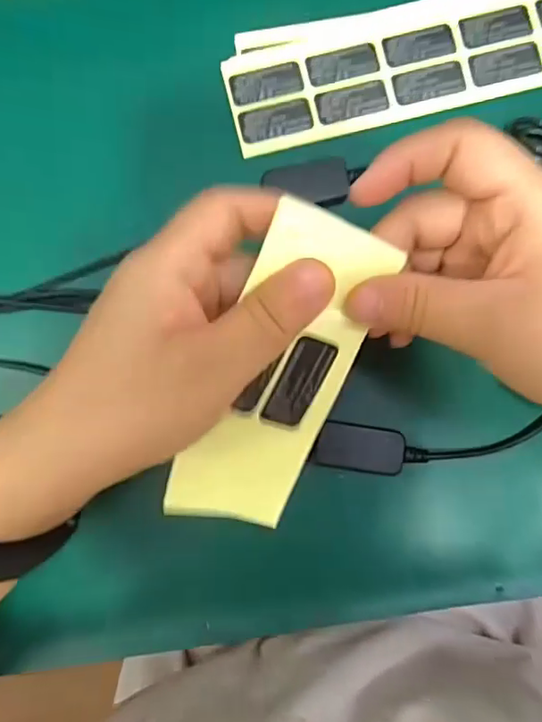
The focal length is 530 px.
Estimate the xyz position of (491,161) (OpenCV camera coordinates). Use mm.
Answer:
(68, -62, 164)

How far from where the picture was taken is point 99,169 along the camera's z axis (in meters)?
0.764

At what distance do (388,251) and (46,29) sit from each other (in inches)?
27.57

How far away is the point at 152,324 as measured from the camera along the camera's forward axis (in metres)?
0.155

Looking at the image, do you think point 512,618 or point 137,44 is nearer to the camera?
point 512,618

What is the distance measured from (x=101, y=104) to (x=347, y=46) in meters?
0.585

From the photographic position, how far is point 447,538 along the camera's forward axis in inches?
10.92

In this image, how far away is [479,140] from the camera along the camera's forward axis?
16.5 cm

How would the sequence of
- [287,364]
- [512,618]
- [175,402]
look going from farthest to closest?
1. [512,618]
2. [287,364]
3. [175,402]

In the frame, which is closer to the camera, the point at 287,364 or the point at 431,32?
the point at 287,364

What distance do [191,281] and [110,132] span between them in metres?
0.699

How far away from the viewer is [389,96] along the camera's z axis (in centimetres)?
27.3

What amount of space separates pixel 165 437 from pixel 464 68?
24.6 centimetres

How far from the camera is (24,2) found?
63.4 cm

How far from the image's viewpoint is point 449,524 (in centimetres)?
27.8

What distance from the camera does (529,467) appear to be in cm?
27.8

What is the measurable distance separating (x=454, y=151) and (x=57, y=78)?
27.63 inches

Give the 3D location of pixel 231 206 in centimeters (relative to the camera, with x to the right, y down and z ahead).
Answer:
(-1.3, -5.2, 17.5)

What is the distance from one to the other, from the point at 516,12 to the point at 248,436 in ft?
0.856

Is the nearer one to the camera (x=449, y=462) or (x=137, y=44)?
(x=449, y=462)

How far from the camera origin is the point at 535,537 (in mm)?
275

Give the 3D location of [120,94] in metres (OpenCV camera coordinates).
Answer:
(-0.221, -0.390, 0.750)

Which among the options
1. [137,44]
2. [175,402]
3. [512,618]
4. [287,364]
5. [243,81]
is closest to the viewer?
[175,402]
